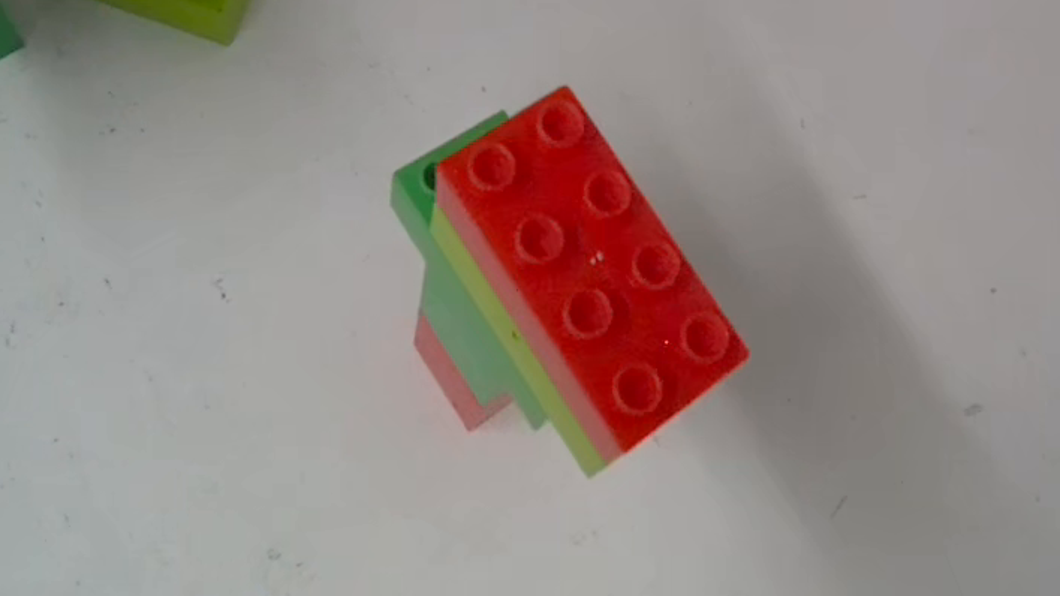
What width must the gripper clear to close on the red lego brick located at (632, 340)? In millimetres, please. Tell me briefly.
The red lego brick located at (632, 340) measures 34 mm across.
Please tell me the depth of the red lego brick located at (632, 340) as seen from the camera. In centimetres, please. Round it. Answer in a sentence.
From where the picture was taken, the red lego brick located at (632, 340) is about 20 cm away.
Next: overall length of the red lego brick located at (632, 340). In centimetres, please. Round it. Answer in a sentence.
The real-world length of the red lego brick located at (632, 340) comes to approximately 6 cm.
